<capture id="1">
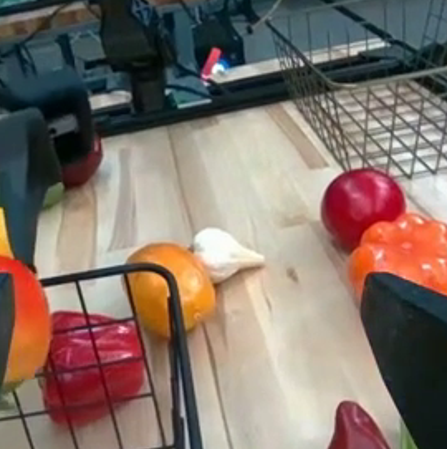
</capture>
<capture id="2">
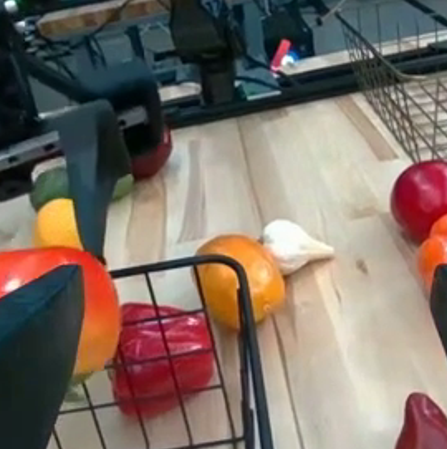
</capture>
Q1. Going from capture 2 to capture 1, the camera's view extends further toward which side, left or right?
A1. right

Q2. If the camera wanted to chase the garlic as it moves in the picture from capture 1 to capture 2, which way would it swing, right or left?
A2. right

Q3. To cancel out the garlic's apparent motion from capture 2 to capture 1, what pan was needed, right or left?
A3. left

